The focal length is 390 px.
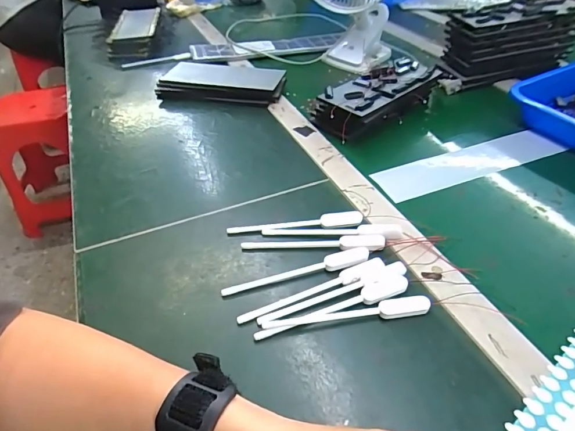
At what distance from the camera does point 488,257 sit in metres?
0.390

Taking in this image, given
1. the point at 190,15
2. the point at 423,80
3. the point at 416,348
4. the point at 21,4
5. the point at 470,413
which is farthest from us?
the point at 21,4

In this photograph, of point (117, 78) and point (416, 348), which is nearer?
point (416, 348)

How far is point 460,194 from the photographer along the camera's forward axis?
0.456 m

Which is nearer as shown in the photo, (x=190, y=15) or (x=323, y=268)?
(x=323, y=268)

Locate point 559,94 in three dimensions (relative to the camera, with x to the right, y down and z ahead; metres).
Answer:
(0.417, -0.186, 0.607)

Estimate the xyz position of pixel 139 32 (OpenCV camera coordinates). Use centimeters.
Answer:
(-30.5, -37.7, 81.2)

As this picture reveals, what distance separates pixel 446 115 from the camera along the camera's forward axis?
65.1cm

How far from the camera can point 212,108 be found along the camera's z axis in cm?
63.9

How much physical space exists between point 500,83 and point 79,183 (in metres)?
0.689

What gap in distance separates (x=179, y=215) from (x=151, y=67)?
0.451 meters

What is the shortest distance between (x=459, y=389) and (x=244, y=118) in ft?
1.535

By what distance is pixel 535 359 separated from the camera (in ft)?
1.016

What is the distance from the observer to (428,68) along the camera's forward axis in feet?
1.986

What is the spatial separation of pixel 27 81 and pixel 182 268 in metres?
1.742

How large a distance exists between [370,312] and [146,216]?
266mm

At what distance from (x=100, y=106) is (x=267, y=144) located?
0.316 metres

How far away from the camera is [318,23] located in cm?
95.7

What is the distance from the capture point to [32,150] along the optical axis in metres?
1.595

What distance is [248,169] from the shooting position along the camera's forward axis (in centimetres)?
51.2

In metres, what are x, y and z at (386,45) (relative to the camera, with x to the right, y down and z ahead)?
(0.199, -0.343, 0.795)

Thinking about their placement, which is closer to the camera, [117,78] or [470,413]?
[470,413]

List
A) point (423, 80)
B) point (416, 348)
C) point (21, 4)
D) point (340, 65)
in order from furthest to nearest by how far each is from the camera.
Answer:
1. point (21, 4)
2. point (340, 65)
3. point (423, 80)
4. point (416, 348)
